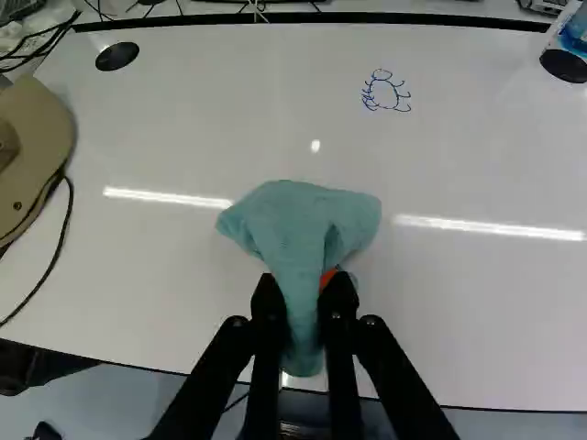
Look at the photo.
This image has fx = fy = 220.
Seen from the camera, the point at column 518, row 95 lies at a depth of 33.4 centimeters.
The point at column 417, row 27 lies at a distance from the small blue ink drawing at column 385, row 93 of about 19.5 centimeters.
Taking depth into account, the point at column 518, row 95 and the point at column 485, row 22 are 20.8 centimeters apart.
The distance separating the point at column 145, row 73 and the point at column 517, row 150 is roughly 61.9 centimeters.
